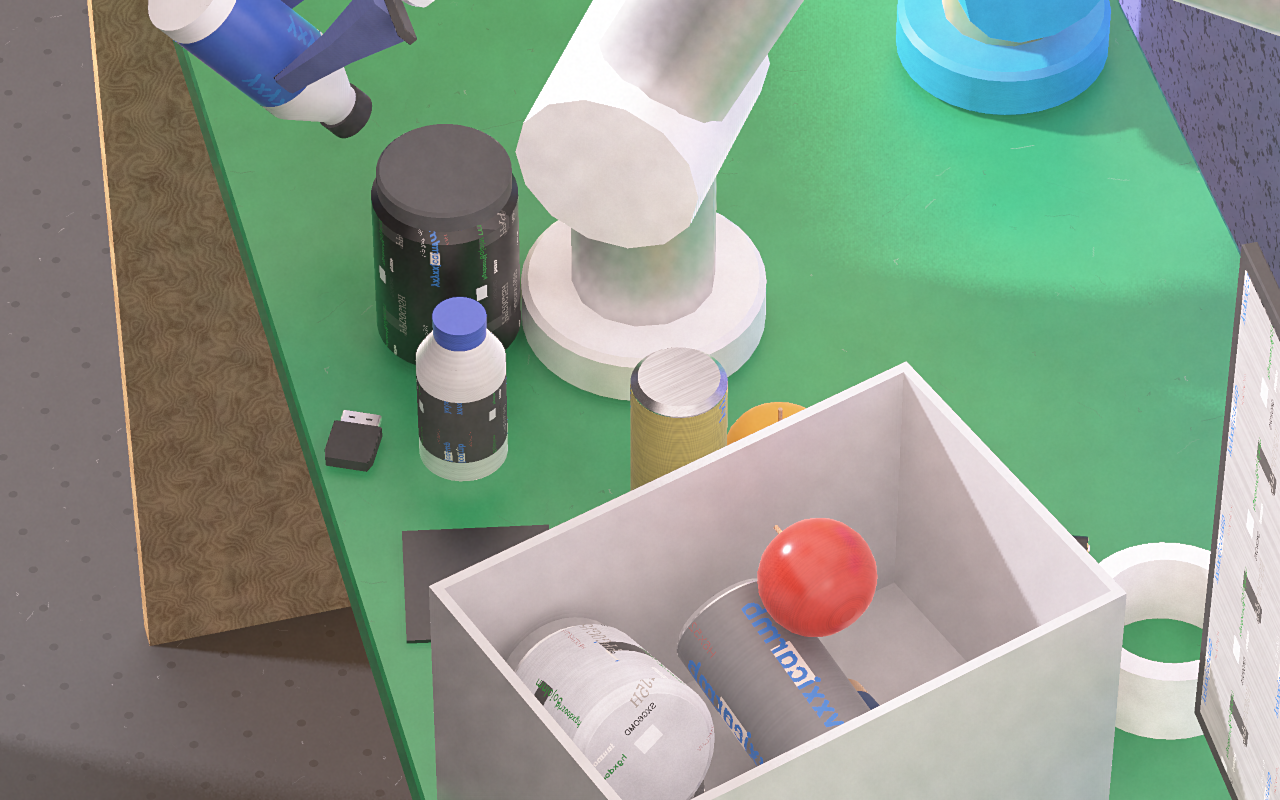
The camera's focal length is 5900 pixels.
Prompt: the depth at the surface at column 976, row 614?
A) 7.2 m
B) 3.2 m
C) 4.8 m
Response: B) 3.2 m

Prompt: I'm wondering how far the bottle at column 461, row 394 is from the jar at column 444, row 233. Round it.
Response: 0.1 m

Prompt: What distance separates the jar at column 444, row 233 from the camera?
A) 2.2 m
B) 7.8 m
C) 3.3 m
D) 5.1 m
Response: C) 3.3 m

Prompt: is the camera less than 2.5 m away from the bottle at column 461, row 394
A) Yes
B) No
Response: B) No

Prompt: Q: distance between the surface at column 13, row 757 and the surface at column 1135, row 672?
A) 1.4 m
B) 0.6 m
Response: A) 1.4 m

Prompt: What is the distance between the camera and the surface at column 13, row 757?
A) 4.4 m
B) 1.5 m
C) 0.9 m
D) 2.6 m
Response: A) 4.4 m

